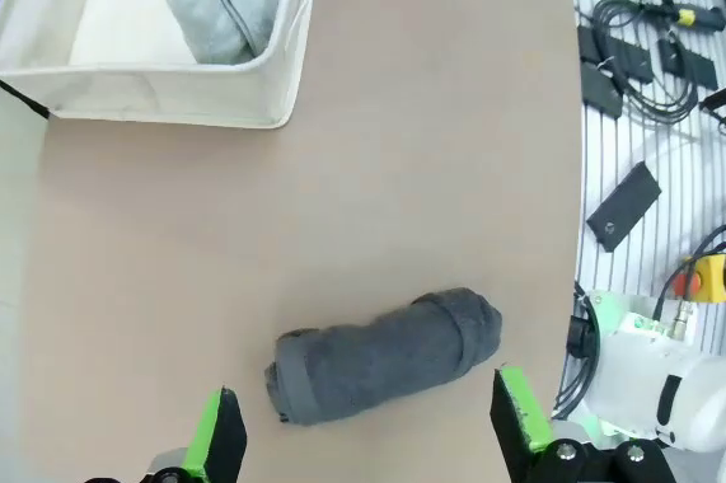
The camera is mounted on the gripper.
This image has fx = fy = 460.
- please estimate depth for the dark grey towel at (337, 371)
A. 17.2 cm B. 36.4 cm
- B
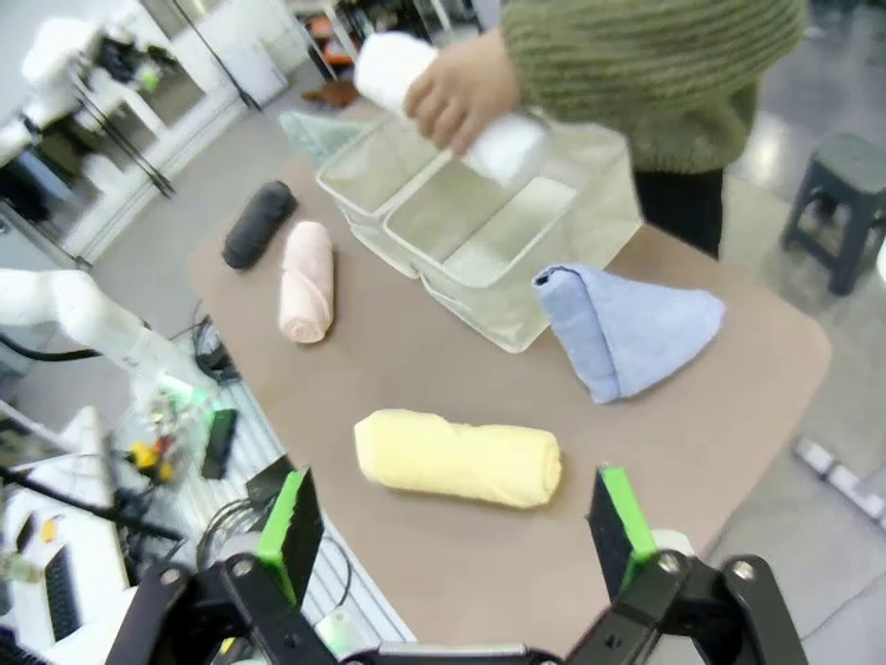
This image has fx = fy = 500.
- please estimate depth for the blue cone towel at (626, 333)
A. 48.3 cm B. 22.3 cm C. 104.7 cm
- A
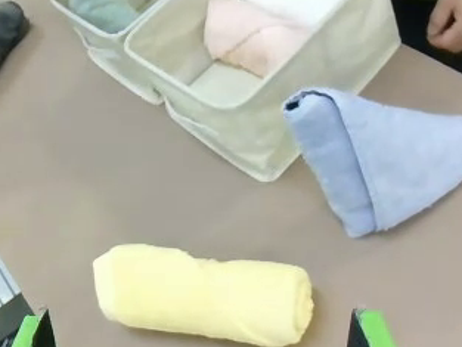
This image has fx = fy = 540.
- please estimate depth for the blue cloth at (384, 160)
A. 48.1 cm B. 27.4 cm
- A
